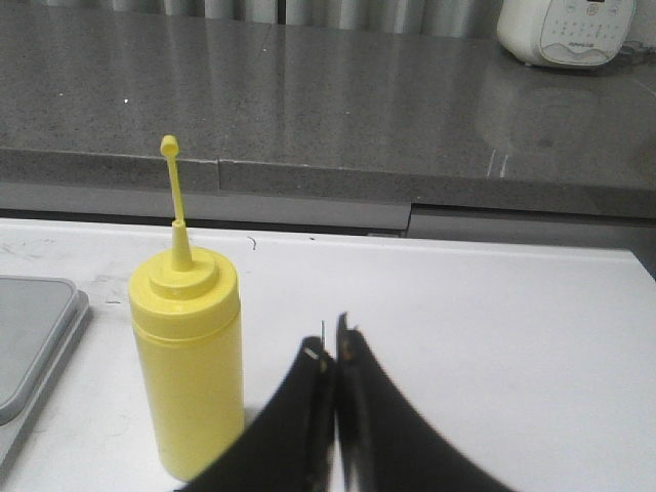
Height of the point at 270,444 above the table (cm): 29.0
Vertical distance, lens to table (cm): 35.7
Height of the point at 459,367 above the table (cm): 0.0
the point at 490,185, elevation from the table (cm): 8.7
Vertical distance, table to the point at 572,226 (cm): 2.9
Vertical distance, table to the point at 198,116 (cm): 9.4
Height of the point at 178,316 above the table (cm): 16.0
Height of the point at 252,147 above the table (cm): 9.4
